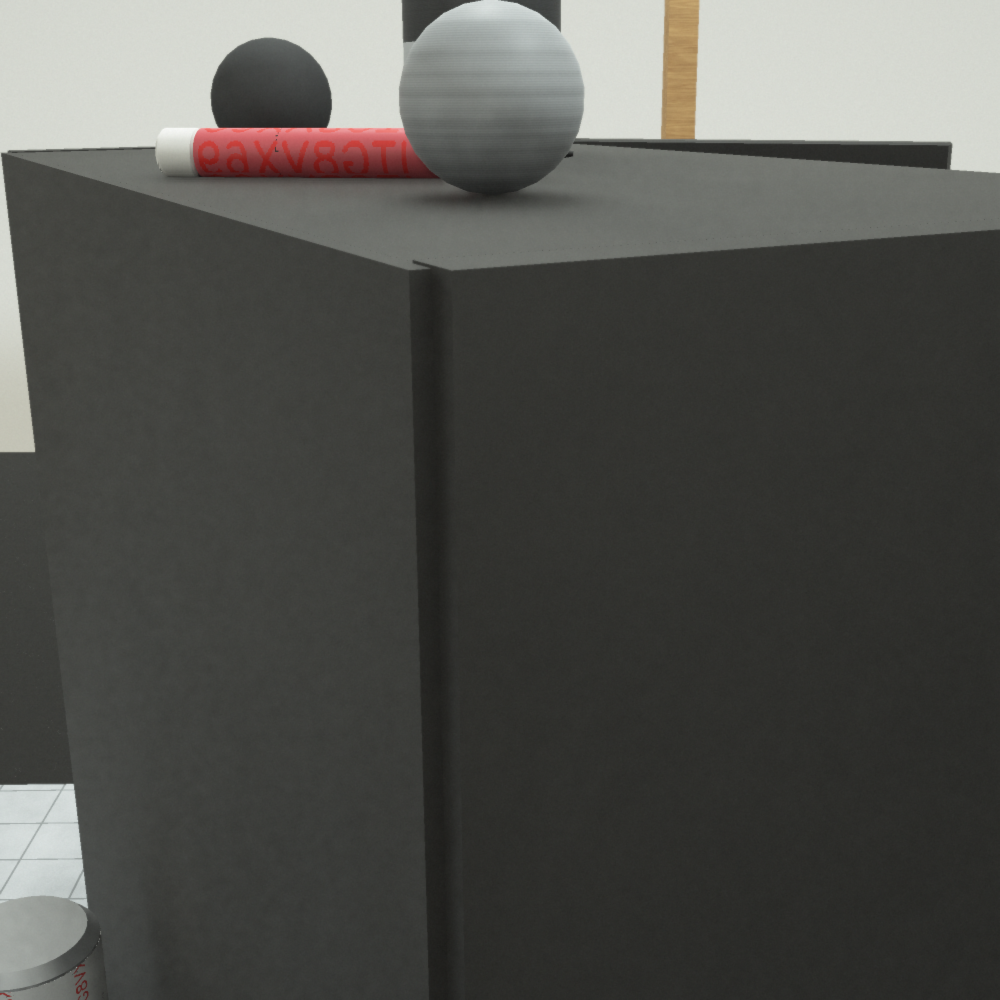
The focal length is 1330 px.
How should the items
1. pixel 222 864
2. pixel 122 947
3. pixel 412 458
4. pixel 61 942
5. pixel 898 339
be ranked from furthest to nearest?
pixel 122 947, pixel 61 942, pixel 222 864, pixel 898 339, pixel 412 458

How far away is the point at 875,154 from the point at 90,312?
339 millimetres

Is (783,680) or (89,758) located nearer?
(783,680)

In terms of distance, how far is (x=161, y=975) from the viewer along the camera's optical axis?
472 millimetres

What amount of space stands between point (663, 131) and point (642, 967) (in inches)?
100.90

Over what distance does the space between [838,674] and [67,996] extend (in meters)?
0.34

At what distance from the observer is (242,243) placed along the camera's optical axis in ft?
0.84

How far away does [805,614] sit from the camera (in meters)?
0.23

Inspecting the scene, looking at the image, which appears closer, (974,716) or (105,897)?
(974,716)

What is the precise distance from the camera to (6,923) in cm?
47.7

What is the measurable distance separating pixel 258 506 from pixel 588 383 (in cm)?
10.0

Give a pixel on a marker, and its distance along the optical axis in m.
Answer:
[289, 153], 0.368 m

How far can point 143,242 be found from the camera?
33.2 cm

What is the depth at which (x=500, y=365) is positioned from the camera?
190 millimetres

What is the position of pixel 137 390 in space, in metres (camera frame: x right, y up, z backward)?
(-0.099, 0.030, -0.365)

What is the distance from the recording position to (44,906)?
486 mm

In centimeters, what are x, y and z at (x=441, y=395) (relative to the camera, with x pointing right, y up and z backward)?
(-0.8, 1.5, -19.2)

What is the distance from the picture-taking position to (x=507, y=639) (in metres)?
0.20
